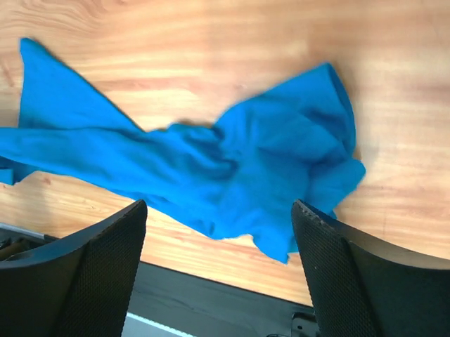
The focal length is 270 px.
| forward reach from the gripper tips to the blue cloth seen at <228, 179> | 0.083 m. |
